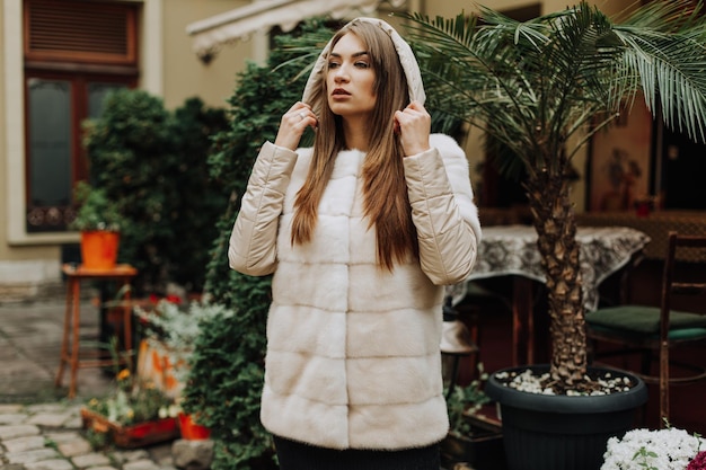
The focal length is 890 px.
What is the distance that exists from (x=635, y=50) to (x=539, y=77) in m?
0.52

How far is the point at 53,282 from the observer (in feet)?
35.0

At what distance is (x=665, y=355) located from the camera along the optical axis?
4.33 meters

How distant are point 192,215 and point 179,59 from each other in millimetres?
3130

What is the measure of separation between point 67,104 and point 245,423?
289 inches

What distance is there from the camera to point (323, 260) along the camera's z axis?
236 centimetres

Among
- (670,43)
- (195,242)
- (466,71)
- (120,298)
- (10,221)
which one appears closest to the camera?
(670,43)

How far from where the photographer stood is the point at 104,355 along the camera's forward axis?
7.02m

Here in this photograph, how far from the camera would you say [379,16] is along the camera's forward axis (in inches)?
351

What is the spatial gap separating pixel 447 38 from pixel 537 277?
6.48 feet

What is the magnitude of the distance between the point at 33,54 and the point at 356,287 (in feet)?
30.0

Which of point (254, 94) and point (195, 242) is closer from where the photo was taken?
point (254, 94)

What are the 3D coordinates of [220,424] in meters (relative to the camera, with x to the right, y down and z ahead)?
(-0.66, 0.94, 4.45)

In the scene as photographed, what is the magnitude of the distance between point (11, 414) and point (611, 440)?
4092 mm

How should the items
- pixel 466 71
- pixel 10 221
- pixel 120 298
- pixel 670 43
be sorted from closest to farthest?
pixel 670 43
pixel 466 71
pixel 120 298
pixel 10 221

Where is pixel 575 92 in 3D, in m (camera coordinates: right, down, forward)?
(0.91, -0.58, 3.64)

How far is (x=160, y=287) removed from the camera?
8234 millimetres

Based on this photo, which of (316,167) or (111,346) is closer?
(316,167)

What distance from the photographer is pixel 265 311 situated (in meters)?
4.35

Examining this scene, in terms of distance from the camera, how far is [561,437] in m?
3.61

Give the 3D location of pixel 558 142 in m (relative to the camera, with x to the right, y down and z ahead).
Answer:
(0.86, -0.39, 3.75)

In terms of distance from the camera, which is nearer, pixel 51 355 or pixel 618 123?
pixel 51 355

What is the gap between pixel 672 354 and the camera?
540 cm
